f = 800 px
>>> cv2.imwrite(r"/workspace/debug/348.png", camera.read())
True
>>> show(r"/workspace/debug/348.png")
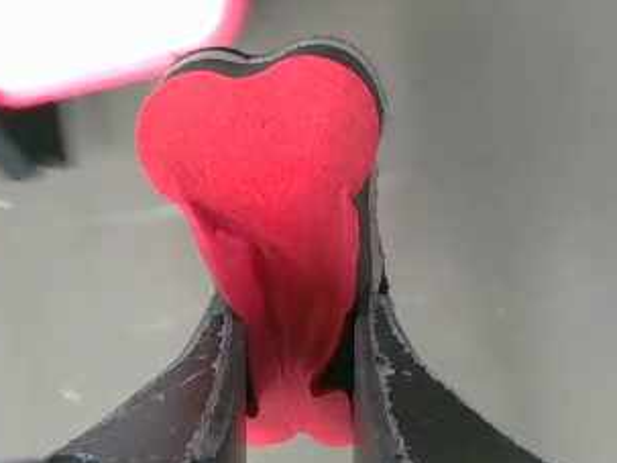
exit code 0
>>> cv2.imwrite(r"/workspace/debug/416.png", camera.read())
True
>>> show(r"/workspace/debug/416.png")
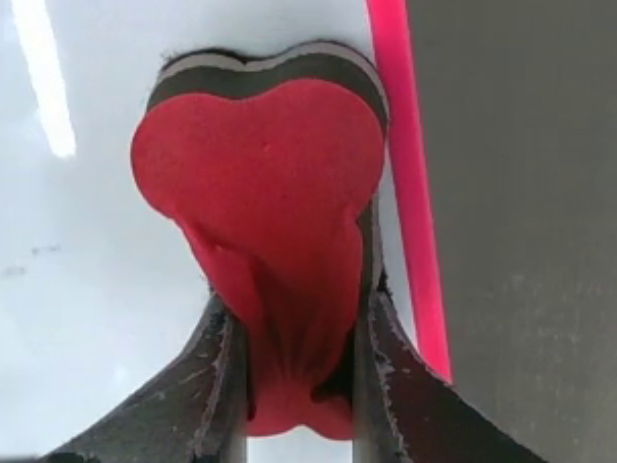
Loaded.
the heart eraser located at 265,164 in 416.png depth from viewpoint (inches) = 4.8
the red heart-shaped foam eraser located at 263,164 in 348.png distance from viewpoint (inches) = 4.5
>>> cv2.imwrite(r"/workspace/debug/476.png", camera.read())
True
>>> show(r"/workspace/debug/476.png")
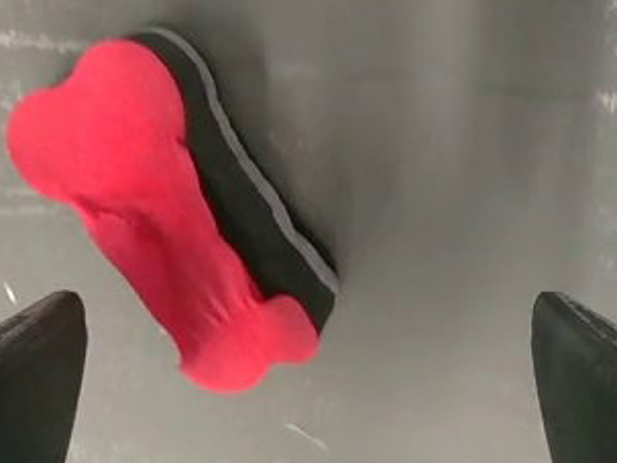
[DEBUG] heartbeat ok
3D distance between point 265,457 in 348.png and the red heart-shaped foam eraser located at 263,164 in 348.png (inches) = 1.9
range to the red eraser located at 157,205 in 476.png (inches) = 6.0
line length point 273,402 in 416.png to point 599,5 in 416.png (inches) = 7.8
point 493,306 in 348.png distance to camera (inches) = 8.7
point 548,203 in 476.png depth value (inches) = 6.4
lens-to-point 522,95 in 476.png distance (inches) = 6.0
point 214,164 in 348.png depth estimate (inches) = 4.6
